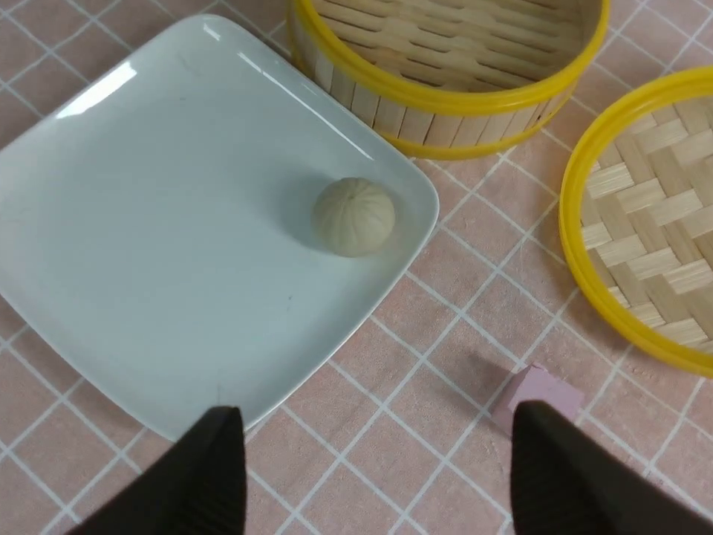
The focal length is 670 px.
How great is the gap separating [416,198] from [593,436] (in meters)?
0.186

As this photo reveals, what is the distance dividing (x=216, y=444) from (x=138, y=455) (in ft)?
1.020

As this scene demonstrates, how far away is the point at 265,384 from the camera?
39.9 centimetres

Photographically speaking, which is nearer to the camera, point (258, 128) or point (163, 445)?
point (163, 445)

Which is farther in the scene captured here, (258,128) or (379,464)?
(258,128)

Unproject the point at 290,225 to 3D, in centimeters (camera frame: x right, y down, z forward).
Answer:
(-4.4, -2.8, 44.5)

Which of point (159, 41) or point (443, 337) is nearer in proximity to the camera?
point (443, 337)

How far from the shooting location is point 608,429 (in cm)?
41.6

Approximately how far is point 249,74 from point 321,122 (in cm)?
6.3

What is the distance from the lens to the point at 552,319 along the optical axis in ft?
1.448

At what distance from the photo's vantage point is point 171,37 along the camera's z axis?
47.2 centimetres

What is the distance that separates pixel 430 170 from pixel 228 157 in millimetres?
141

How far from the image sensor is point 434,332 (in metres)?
0.430

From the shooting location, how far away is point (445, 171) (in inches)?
18.90

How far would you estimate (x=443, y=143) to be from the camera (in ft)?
1.531

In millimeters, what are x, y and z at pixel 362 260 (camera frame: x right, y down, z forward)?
(4, -5, 439)

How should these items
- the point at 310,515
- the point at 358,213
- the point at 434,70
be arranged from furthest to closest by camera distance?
the point at 434,70, the point at 358,213, the point at 310,515

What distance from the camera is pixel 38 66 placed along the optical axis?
1.573 ft

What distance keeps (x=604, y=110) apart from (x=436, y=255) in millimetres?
162

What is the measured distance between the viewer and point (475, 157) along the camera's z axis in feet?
1.597

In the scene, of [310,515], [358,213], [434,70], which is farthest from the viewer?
[434,70]

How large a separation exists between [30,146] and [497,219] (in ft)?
1.027

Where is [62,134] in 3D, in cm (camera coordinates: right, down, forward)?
(-19.4, -8.8, 44.7)
